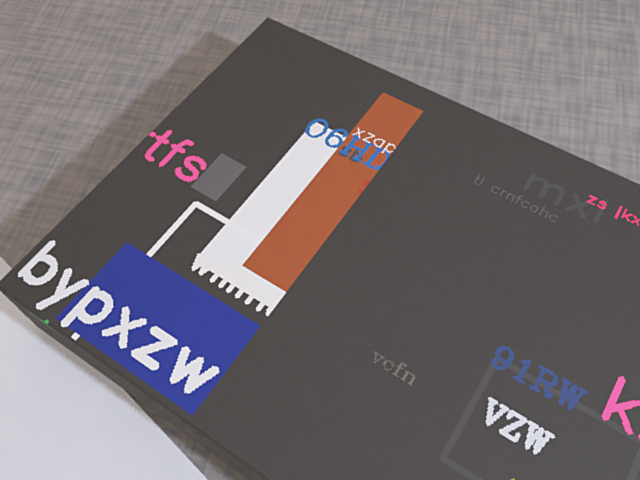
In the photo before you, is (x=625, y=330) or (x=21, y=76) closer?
(x=625, y=330)

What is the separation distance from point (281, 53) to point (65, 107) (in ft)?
0.344

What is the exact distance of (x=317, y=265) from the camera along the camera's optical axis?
20.1 cm

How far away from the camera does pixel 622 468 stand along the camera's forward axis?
168 millimetres

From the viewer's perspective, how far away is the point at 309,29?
0.306 m

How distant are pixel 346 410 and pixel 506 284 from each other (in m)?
0.063

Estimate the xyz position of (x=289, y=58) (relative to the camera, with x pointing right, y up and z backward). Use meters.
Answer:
(-0.012, 0.071, -0.248)

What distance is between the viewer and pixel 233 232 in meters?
0.208

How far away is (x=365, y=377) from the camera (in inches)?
7.18

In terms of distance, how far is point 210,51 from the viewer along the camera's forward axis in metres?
0.299

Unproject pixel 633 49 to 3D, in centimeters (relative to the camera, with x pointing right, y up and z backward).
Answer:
(14.5, 8.8, -29.4)

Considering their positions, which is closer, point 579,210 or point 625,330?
point 625,330

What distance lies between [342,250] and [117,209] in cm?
7.7

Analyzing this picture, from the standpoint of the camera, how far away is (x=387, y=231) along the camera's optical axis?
0.679 ft

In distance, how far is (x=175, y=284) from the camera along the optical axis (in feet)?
0.652

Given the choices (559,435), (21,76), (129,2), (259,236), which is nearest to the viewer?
(559,435)

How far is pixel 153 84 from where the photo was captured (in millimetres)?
289

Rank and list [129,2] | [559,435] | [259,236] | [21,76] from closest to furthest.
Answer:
1. [559,435]
2. [259,236]
3. [21,76]
4. [129,2]

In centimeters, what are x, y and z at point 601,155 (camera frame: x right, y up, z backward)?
(11.7, 3.5, -26.4)

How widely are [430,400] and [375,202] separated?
6.8 centimetres

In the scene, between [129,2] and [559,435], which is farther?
[129,2]

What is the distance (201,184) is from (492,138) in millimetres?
104
